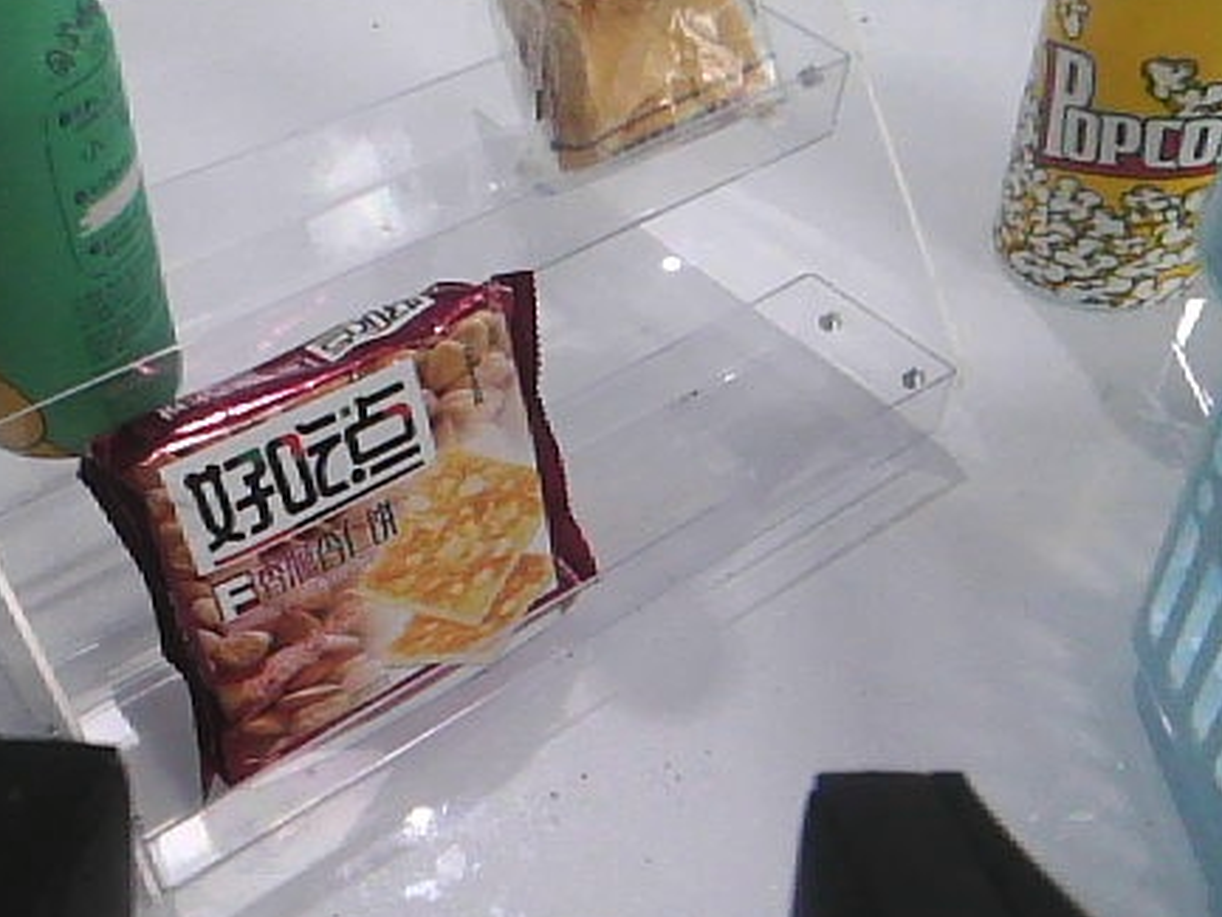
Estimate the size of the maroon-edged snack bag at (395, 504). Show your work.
Physical size: about 13.5 cm
Opposite edges: (157, 613), (550, 434)
Size in the image = sqrt((550 - 157)^2 + (613 - 434)^2) = 432 px
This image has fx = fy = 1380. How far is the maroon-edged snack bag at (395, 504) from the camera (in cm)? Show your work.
Depth = focal length * physical size / size in the image = 1380 * 13.5 / 432 = 43.1 cm
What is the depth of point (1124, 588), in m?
0.496
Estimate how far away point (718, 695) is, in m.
0.466
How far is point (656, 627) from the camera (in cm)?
48.6
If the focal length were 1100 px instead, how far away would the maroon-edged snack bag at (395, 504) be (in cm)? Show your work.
Depth = focal length * physical size / size in the image = 1100 * 13.5 / 432 = 34.4 cm
